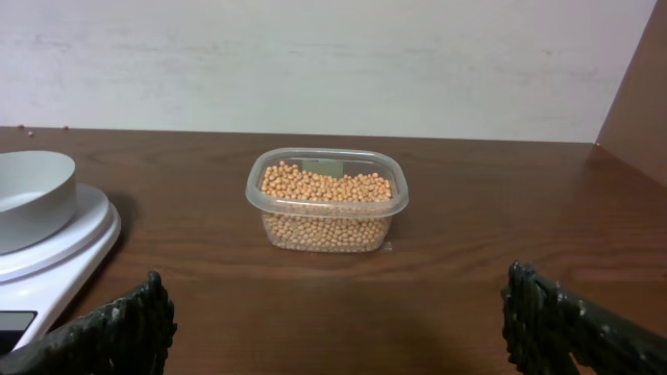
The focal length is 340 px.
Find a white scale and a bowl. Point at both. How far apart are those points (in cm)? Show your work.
White scale: pixel (47, 270), depth: about 28.6 cm
Bowl: pixel (38, 183), depth: about 33.9 cm
Gap across the image: about 9.2 cm
Depth gap = 33.9 - 28.6 = 5.3 cm
Total distance = sqrt(gap across the image^2 + depth gap^2) = sqrt(9.2^2 + 5.3^2) = 10.6 cm
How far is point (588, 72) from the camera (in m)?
0.58
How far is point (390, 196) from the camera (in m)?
0.36
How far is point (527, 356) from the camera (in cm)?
7.9
